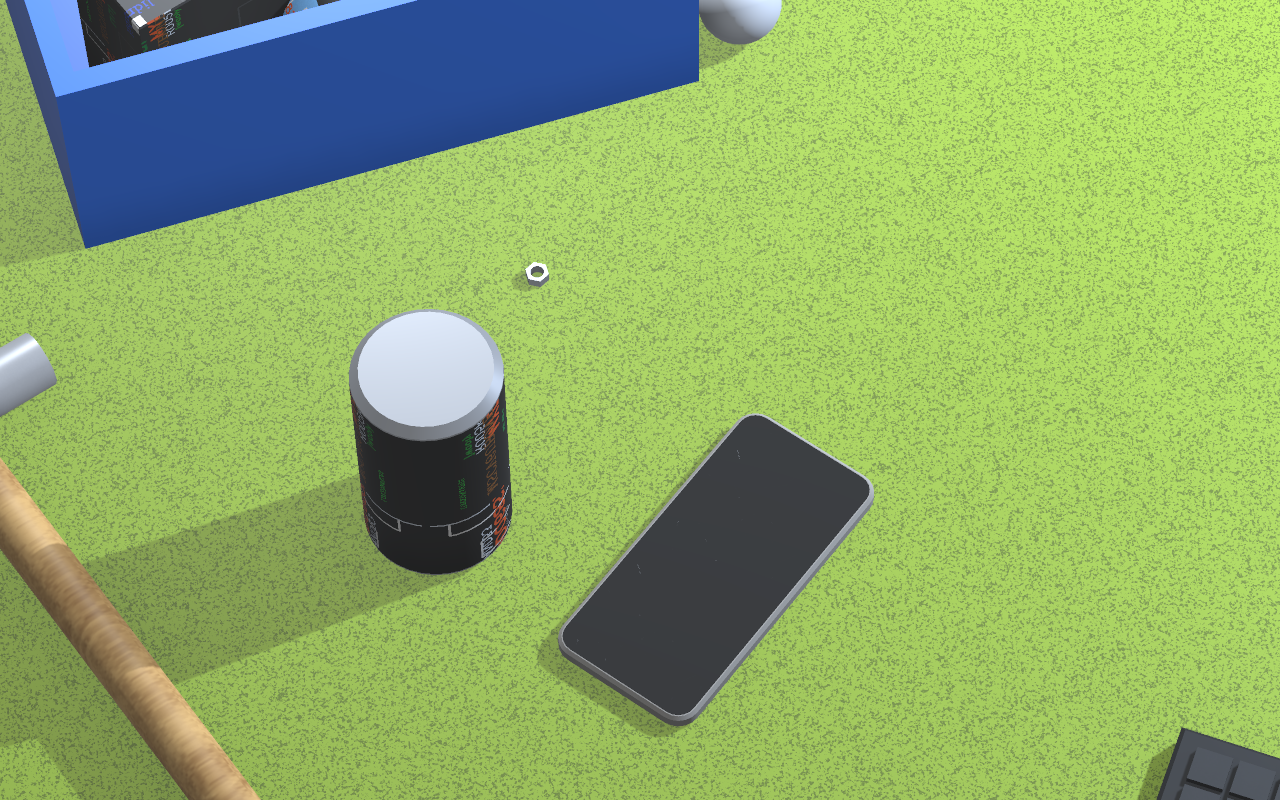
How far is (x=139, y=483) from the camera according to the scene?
208.3cm

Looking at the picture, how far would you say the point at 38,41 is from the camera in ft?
6.775

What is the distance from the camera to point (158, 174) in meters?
2.121

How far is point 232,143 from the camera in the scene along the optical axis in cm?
212.0

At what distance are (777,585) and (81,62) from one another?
43.7 centimetres

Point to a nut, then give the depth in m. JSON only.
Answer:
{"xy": [534, 269], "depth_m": 2.139}

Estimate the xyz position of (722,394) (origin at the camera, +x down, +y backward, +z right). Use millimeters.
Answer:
(-2, -2105, 37)

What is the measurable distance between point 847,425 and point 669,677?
15.6cm

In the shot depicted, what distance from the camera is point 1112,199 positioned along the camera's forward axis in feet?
7.089

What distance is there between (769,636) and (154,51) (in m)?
0.377

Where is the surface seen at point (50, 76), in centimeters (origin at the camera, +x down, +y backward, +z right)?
(-14.3, -205.5, -26.1)

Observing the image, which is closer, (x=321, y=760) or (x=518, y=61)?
(x=321, y=760)

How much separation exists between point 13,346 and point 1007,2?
1.655 ft

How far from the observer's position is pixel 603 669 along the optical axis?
2021 mm

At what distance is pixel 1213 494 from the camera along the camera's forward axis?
6.808 ft

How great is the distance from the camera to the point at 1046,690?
6.637ft

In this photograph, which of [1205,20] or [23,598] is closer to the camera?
[23,598]
